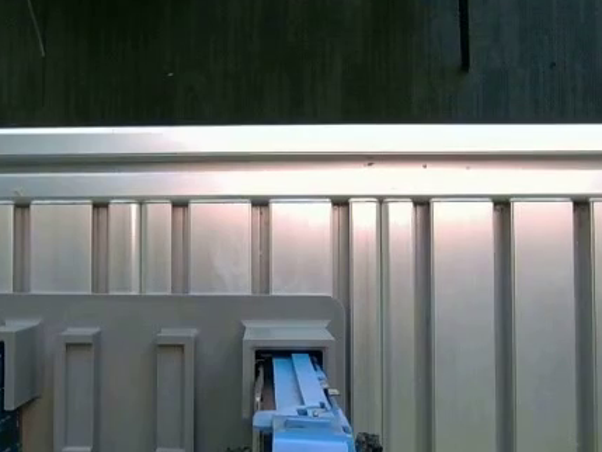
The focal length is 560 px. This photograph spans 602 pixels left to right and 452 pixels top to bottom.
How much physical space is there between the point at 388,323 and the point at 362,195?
6.4 centimetres

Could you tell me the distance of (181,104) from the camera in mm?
1087

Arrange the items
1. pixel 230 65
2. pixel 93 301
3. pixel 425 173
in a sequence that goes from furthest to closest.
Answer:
pixel 230 65
pixel 425 173
pixel 93 301

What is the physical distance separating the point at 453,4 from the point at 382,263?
1011 millimetres

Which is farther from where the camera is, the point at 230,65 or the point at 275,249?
the point at 230,65

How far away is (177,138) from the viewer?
0.890 feet

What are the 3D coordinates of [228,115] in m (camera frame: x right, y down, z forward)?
(-0.144, -0.216, 1.091)

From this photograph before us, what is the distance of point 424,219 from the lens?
0.917 feet

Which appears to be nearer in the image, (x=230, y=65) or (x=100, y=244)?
(x=100, y=244)

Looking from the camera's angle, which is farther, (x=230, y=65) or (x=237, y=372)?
(x=230, y=65)

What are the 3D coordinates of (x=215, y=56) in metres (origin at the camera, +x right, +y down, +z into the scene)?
(-0.171, -0.335, 1.098)

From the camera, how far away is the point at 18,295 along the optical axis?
25.8cm

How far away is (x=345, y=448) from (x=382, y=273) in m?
0.162

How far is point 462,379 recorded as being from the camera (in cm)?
27.4

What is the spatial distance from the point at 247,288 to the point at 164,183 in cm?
6.6

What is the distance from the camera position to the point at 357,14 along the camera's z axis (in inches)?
44.16

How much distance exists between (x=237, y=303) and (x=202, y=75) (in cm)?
91.1

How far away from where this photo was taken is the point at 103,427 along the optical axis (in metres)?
0.254

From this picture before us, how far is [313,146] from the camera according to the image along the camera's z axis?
27.6 cm

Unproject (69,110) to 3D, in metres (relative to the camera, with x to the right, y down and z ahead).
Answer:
(-0.460, -0.230, 1.075)

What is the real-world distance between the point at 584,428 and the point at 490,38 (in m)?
1.015

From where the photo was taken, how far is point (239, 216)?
0.892 feet

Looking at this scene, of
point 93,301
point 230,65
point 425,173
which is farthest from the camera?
point 230,65
